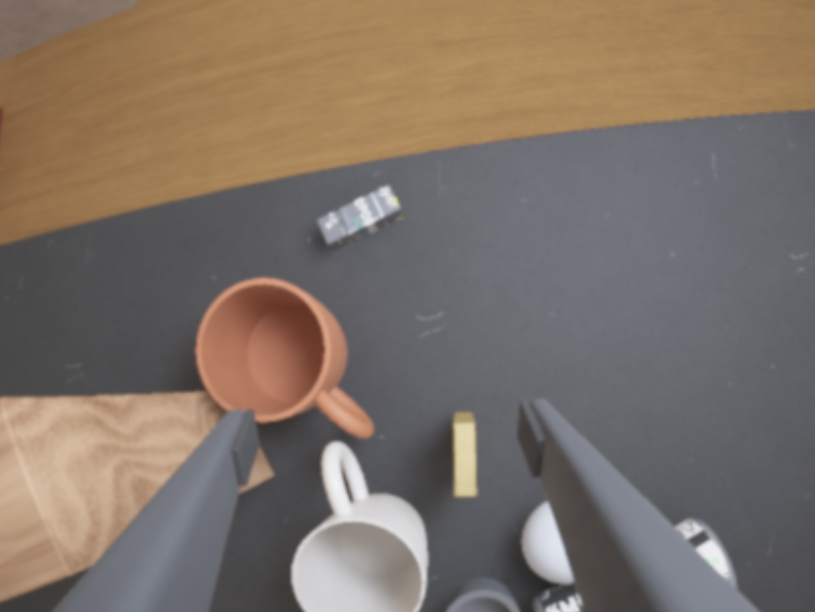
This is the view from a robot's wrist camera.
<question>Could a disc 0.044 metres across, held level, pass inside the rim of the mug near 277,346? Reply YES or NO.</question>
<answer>YES</answer>
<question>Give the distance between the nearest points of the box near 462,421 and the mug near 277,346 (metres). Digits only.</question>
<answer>0.049</answer>
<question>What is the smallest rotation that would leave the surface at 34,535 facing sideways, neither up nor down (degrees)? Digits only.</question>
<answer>90</answer>
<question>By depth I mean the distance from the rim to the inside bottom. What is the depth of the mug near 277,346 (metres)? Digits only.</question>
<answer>0.068</answer>
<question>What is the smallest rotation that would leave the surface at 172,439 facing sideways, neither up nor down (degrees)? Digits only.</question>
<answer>0</answer>
